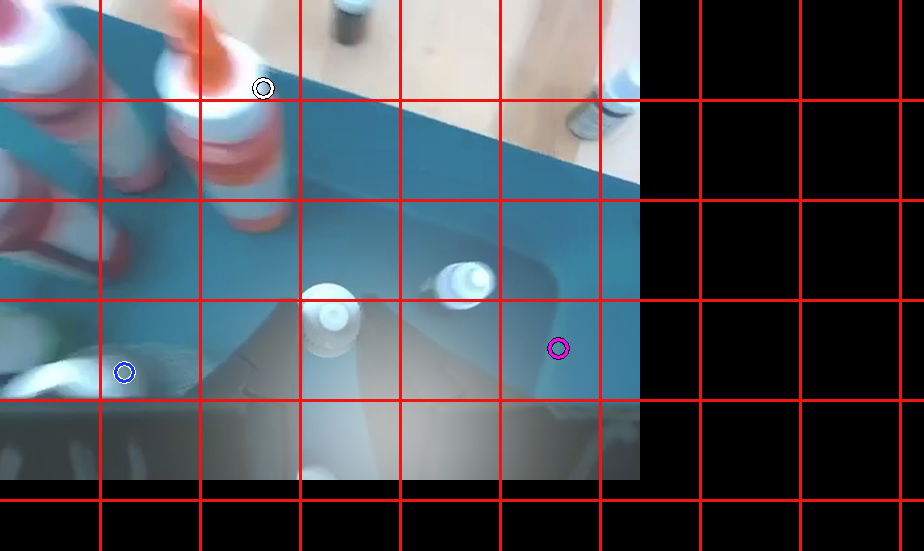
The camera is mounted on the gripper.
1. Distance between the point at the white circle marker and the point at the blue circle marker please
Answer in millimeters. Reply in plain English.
The straight-line distance between the point at the white circle marker and the point at the blue circle marker is 92 mm.
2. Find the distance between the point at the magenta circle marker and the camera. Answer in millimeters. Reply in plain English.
The point at the magenta circle marker appears at a camera distance of 195 mm.
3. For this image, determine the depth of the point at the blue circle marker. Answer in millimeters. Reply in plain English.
From the lens, the point at the blue circle marker is about 122 mm away.
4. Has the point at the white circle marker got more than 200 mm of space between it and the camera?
No
